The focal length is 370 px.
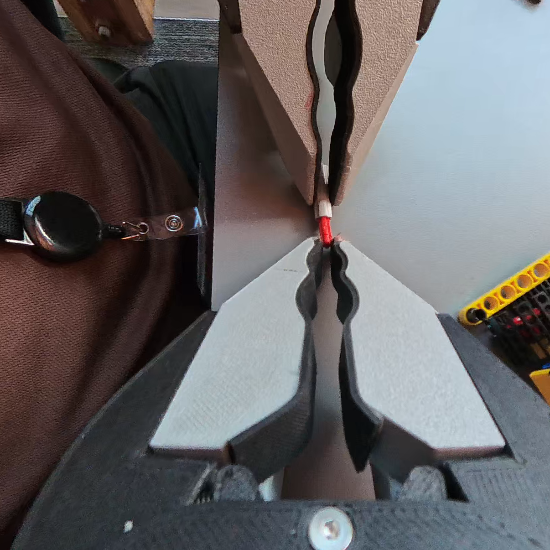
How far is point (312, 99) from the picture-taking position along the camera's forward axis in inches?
4.95

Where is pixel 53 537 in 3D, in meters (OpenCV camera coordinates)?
(-0.031, 0.037, 0.058)

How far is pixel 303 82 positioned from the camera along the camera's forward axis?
12.3cm

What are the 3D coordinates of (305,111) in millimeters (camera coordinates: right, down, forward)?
(12, -57, 128)

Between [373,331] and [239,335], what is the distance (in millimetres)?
33

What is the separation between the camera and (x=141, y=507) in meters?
0.059

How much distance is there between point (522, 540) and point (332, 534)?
0.084 ft

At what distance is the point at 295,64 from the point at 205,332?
0.297 feet

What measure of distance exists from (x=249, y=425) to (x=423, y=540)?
34 millimetres

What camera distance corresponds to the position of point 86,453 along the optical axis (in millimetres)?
68

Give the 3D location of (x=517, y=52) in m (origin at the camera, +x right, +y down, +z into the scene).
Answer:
(0.125, -0.114, 0.171)

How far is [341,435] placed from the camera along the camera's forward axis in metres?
0.135

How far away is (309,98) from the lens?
0.412 feet

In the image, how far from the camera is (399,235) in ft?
0.501

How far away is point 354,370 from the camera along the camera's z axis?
7.7 centimetres

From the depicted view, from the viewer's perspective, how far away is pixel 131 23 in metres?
1.034
